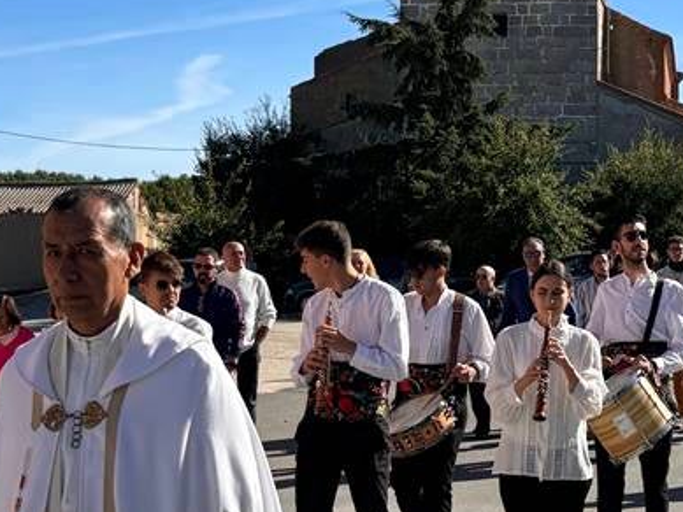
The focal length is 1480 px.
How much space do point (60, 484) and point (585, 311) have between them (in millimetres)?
11059

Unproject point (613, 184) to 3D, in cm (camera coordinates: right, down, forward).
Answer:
(773, -202, 4170)

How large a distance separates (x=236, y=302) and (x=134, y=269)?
7.97m

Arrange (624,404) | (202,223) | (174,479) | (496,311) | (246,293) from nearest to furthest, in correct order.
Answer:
1. (174,479)
2. (624,404)
3. (246,293)
4. (496,311)
5. (202,223)

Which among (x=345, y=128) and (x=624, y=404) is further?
(x=345, y=128)

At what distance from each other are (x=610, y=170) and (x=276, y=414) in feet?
84.4

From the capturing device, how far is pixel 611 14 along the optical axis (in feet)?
166

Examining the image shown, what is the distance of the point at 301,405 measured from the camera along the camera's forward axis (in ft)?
62.7

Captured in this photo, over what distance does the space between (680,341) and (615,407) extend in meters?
1.50

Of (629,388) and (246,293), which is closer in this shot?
(629,388)

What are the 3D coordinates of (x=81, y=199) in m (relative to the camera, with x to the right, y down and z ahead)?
(-0.61, -0.14, 3.61)

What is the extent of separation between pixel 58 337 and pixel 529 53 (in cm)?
4383

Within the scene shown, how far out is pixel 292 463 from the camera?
44.7ft

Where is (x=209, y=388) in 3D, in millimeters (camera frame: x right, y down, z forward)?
(-292, 298, 3425)

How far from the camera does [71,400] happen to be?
3.53m

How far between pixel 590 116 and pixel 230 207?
12305 millimetres

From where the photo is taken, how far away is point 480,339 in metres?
8.67

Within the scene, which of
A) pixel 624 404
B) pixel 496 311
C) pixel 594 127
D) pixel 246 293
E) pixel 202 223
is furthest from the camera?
pixel 594 127

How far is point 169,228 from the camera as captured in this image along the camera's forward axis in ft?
138

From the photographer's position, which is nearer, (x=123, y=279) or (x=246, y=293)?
(x=123, y=279)

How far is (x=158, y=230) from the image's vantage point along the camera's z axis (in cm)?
4364

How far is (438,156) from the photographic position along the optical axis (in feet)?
132

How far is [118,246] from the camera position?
362 cm
